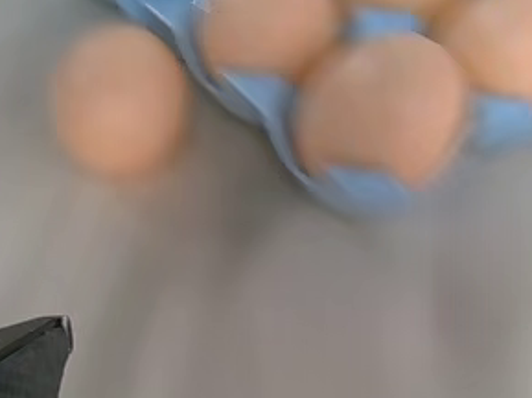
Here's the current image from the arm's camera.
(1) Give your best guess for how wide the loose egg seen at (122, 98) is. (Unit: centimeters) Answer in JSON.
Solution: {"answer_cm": 3.9}
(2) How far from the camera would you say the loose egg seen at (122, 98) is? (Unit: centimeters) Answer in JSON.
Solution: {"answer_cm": 20.0}
